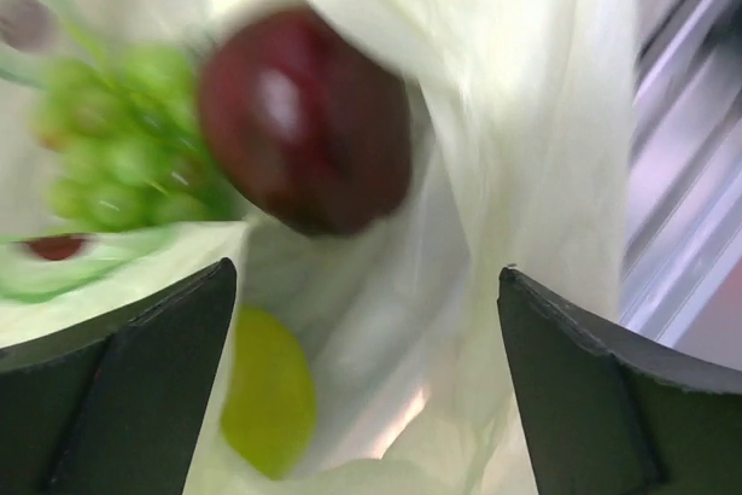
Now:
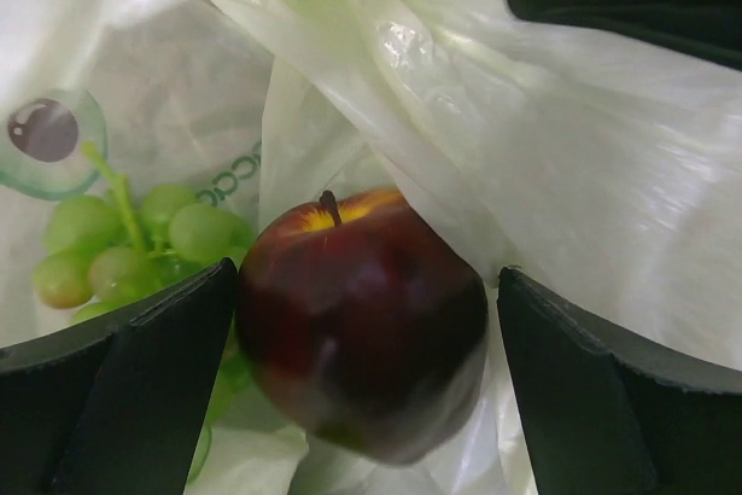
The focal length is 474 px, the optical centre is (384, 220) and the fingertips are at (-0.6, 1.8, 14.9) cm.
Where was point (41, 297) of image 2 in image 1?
[37, 139]
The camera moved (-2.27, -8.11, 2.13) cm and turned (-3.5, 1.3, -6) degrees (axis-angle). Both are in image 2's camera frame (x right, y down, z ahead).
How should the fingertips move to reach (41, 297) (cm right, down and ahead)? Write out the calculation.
In image 1: (37, 139)
Lens distortion: small
Without the rotation = (37, 139) rotated by (3.5, -1.3, 6) degrees = (27, 69)
Parallax in y = 69 - 297 = -228 px
Pixels from centre = 69 - 220 = -151 px
Depth = (focal length * move down - pixels from centre * move ahead) / parallax = (474 * (-8.11) - (-151) * 2.13) / (-228) = (-3844.14 - (-321.63)) / (-228) = -3522.51 / (-228) = 15.4 cm
Right of the camera: about -11.3 cm
Down from the camera: about 2.5 cm
From the fingertips = (right, down, depth) - fingertips = (-11.3, 2.5, 15.4) - (-0.6, 1.8, 14.9) = (-10.7, 0.7, 0.5) cm
Between the fingers? no
